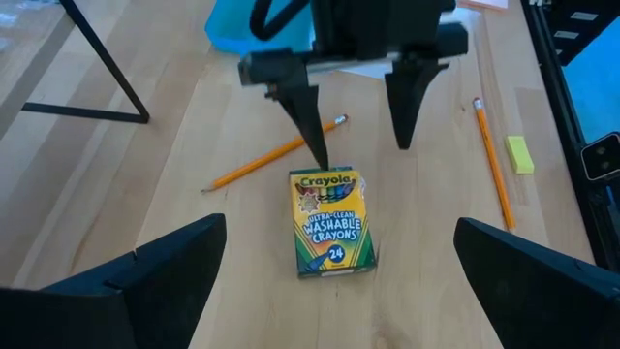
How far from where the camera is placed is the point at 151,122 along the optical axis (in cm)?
36.9

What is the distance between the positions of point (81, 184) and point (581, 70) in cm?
217.6

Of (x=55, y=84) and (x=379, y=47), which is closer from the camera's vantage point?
(x=379, y=47)

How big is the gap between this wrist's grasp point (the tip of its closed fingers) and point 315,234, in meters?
0.184

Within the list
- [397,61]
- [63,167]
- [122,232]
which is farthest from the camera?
[63,167]

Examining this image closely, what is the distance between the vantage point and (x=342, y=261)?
28.0 centimetres

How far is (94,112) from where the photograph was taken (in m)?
0.370

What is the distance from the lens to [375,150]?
36.9 cm

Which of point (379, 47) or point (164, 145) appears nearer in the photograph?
point (379, 47)

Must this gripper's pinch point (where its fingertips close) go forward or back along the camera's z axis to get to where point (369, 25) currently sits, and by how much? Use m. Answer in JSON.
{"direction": "forward", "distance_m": 0.087}

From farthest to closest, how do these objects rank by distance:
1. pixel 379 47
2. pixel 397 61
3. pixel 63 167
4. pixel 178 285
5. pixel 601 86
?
1. pixel 601 86
2. pixel 63 167
3. pixel 397 61
4. pixel 379 47
5. pixel 178 285

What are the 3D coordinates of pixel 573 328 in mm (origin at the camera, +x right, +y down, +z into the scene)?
(53, 31, 64)

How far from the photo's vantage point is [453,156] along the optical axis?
0.372 metres

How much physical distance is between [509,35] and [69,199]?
0.627 meters

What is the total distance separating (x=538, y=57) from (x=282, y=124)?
403mm

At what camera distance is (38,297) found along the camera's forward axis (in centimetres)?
4.3

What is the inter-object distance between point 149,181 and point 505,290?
0.341 m

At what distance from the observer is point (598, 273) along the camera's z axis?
2.62 inches

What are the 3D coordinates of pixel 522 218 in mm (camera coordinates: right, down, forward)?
(231, 45, 342)

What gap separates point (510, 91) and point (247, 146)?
0.361m

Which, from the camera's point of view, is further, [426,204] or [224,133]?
[224,133]

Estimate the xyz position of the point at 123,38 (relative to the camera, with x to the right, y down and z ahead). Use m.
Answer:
(-0.260, -0.191, 0.427)

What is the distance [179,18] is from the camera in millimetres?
451

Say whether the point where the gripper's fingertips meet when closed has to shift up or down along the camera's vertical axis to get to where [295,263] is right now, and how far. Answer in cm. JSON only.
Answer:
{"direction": "down", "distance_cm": 6.4}

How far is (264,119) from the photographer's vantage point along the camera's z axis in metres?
0.381

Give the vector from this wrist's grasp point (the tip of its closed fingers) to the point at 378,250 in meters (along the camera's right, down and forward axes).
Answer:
(0.056, 0.055, 0.207)

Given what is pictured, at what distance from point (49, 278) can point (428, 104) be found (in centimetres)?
45.3
